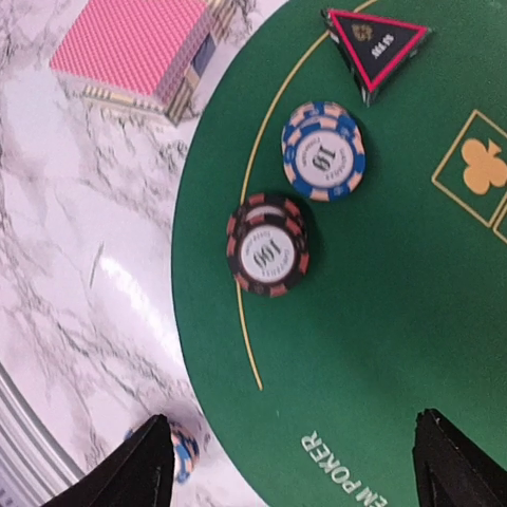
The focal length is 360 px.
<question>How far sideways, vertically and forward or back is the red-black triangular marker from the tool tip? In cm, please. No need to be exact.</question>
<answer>Right 5 cm, up 11 cm, forward 15 cm.</answer>
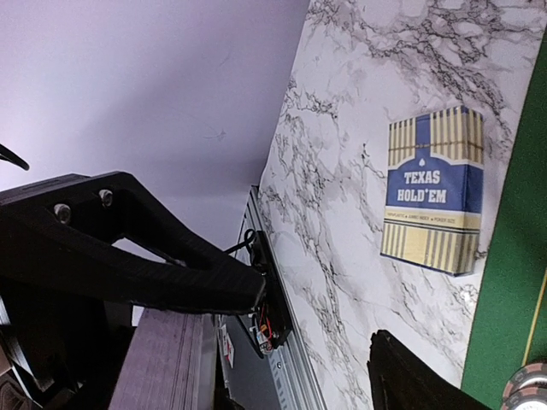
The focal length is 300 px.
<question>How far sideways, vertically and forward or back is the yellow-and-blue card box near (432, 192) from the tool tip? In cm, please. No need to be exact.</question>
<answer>Right 9 cm, up 3 cm, forward 7 cm.</answer>
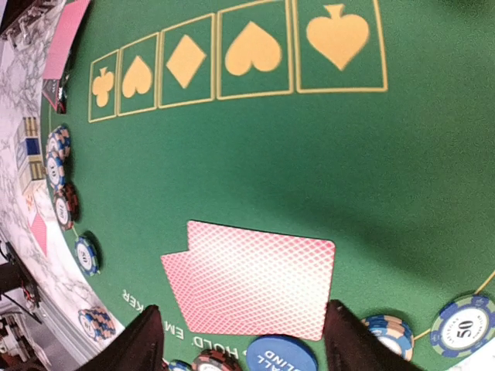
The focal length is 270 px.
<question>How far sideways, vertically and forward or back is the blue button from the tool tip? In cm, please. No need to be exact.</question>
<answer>Right 2 cm, down 7 cm, forward 2 cm.</answer>
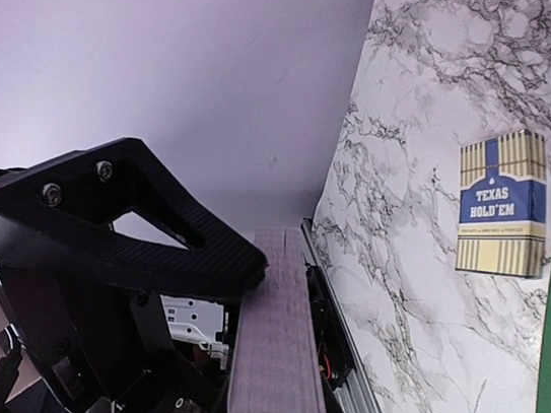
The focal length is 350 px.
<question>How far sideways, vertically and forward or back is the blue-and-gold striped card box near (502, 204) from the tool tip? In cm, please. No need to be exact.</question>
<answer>Right 14 cm, up 1 cm, forward 11 cm.</answer>
